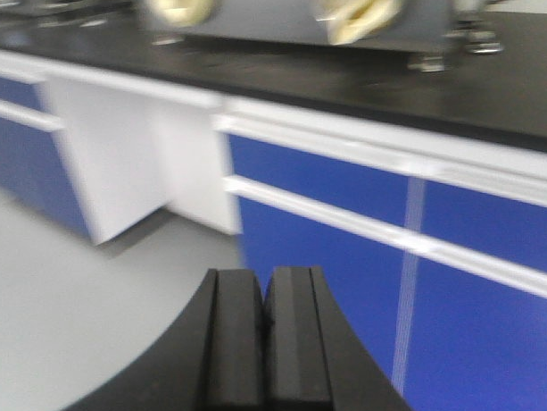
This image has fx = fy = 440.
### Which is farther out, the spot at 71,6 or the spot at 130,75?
spot at 71,6

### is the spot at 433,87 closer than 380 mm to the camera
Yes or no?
No

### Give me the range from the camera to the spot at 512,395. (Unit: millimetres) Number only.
757

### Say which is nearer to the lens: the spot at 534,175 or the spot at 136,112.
spot at 534,175

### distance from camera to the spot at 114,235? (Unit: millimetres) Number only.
1532

